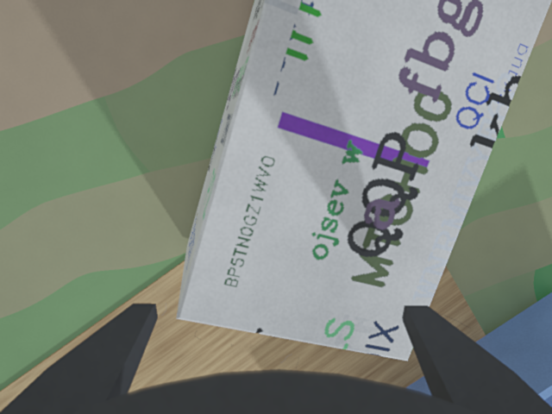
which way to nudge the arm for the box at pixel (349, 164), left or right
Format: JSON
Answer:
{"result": "right"}
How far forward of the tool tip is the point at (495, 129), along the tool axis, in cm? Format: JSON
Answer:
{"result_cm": 2.4}
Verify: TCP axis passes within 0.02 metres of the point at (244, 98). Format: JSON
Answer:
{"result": false}
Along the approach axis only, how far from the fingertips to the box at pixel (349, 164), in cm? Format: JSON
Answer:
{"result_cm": 1.5}
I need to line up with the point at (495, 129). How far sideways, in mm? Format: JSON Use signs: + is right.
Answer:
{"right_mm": 59}
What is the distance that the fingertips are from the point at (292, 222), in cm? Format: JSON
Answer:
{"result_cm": 2.4}
